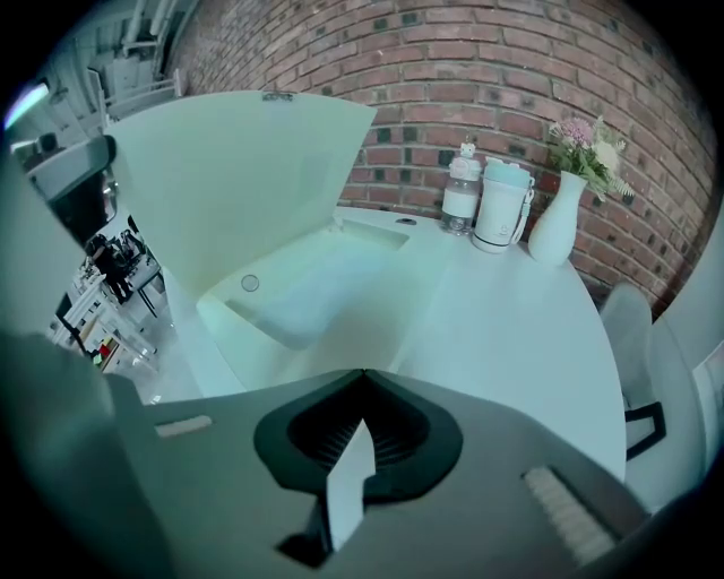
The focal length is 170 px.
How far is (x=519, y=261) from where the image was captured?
0.284 metres

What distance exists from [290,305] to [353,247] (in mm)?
177

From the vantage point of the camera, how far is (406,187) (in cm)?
45.7

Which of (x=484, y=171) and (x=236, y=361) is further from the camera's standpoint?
(x=484, y=171)

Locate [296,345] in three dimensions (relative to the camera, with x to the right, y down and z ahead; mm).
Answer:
(-80, 70, 188)

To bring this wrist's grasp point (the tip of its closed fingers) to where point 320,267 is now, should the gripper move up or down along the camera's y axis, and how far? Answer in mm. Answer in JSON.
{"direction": "up", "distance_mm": 86}

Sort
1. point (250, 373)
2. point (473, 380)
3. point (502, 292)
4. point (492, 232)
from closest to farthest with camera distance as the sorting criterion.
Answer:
point (250, 373)
point (473, 380)
point (502, 292)
point (492, 232)

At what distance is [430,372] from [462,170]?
0.370 m

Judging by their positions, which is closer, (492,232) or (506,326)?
(506,326)

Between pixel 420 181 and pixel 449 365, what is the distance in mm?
469

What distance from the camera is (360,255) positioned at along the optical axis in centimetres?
32.2

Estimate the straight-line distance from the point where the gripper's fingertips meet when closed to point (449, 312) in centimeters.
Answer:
15.8

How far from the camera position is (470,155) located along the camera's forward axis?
267 millimetres

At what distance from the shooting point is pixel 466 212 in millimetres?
329

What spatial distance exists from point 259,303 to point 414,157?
50.3 cm

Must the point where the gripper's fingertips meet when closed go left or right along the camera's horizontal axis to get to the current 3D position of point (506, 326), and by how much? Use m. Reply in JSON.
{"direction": "right", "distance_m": 0.191}

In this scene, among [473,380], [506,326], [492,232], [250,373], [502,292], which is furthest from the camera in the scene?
[492,232]

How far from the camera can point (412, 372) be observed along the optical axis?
0.517ft

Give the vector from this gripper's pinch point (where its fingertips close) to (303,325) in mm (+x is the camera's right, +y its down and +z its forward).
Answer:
(-72, -3, 103)

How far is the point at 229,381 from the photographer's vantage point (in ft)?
0.509

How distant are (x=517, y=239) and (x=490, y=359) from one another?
268 mm

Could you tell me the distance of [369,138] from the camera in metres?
0.409

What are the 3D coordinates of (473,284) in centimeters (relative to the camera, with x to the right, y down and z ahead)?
(17.2, -0.2, 24.6)

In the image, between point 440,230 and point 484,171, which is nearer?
point 484,171

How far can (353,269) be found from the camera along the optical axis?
291 mm

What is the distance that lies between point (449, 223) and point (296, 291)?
1.172 feet

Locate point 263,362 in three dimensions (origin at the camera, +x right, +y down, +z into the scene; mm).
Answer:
(-85, 64, 123)
